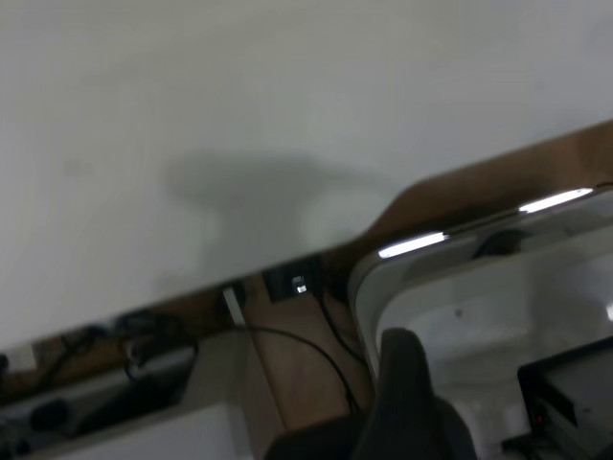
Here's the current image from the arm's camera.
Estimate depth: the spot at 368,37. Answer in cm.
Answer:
36.9 cm.
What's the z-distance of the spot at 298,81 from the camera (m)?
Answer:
0.370 m.
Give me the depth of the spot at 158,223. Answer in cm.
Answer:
37.6 cm.
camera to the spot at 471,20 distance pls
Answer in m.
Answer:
0.373 m.
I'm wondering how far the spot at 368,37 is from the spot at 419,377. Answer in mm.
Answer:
304 mm.
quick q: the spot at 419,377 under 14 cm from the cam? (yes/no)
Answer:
Yes.
